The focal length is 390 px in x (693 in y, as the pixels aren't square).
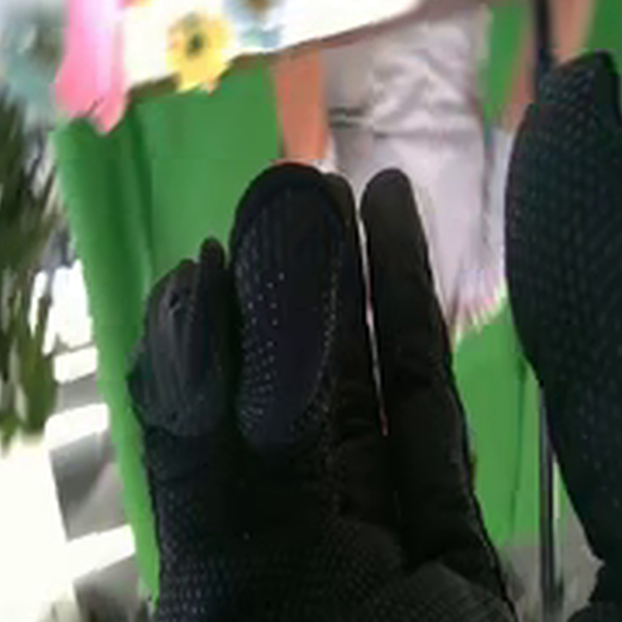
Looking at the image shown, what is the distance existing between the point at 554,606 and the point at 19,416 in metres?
2.740

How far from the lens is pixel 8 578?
2.548m

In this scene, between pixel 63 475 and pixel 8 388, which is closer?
pixel 8 388

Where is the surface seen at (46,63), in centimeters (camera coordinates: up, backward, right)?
(7.2, -20.7, -13.8)

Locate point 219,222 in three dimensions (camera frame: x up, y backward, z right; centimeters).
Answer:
(14.7, -117.4, -27.2)

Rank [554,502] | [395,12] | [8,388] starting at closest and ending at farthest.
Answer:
1. [395,12]
2. [554,502]
3. [8,388]

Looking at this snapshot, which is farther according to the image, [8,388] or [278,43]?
[8,388]

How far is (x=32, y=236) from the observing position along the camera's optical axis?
236.3 cm

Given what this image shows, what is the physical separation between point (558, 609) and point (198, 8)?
0.593m

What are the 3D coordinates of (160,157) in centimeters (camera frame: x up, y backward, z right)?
(25.3, -115.7, -43.9)

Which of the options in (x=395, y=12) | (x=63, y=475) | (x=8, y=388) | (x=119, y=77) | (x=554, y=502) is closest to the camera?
(x=119, y=77)

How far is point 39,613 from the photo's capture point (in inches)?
109.33

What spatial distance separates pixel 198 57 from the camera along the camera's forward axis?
26.0 centimetres

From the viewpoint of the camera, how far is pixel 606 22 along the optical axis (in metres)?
1.155

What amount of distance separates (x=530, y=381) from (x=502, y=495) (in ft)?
0.914

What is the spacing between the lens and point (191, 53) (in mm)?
258

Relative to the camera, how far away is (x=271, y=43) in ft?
0.715

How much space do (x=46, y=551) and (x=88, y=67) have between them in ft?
11.451

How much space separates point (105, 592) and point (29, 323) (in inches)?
59.55

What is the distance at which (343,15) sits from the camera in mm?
315

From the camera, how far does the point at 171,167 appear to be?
116.0 centimetres

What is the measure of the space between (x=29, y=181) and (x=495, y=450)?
2.640m

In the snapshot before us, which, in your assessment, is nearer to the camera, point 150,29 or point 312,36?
point 150,29
